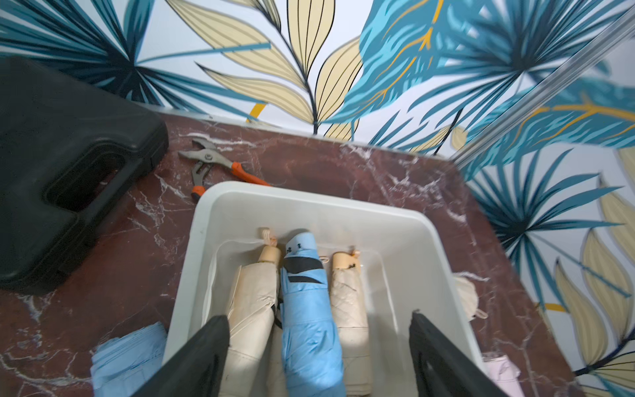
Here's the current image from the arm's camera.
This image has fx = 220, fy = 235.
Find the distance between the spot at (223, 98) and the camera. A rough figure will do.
44 cm
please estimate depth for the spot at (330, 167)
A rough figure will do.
50 cm
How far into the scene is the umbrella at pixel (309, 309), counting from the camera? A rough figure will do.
24 cm
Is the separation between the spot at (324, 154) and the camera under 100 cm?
yes
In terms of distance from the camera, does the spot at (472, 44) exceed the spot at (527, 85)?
no
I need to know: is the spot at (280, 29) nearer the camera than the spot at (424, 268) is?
no
